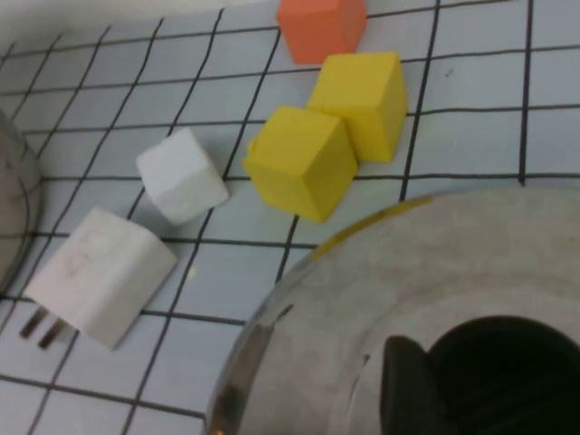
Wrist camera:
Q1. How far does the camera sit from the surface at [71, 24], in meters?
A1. about 0.420m

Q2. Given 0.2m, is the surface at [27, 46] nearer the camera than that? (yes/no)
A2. no

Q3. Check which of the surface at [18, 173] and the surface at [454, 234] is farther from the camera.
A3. the surface at [18, 173]

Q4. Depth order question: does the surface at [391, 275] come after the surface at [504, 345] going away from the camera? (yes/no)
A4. yes

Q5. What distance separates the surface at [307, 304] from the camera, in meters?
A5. about 0.189m

